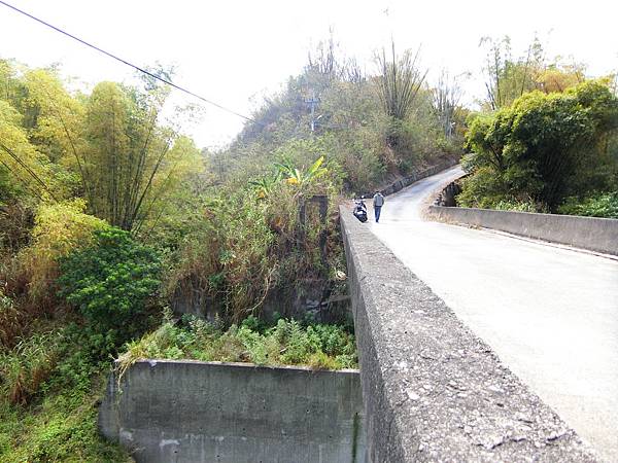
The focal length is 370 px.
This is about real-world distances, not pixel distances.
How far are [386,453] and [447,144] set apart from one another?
34519mm

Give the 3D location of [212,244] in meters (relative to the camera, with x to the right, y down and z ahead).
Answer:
(-2.02, 0.27, 7.64)

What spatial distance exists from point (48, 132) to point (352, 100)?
1811cm

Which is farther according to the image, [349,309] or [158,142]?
[158,142]

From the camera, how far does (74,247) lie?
7.30m

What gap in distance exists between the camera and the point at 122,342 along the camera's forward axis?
727 centimetres

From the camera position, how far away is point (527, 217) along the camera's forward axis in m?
8.87

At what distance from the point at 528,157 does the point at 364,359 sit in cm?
1346

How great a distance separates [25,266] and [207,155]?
6.86 metres

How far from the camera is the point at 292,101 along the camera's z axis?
2625 cm

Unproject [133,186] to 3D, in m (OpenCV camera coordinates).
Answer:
(-4.17, -1.06, 8.67)

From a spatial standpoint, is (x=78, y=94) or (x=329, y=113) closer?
(x=78, y=94)

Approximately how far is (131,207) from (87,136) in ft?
5.93

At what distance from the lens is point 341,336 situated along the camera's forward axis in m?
6.35

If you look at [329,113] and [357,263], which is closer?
[357,263]

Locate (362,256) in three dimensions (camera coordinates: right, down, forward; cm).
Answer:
(49, 24, 340)

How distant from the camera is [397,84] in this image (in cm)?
2498

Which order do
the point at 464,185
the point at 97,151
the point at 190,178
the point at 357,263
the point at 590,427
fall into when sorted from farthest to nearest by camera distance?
the point at 464,185 > the point at 190,178 > the point at 97,151 > the point at 357,263 > the point at 590,427

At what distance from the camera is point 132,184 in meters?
8.68

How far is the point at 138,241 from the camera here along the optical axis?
9.02 m

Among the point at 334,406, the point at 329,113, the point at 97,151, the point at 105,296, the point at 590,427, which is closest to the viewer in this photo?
the point at 590,427

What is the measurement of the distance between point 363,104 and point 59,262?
64.5 ft

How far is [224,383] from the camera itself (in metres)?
5.78
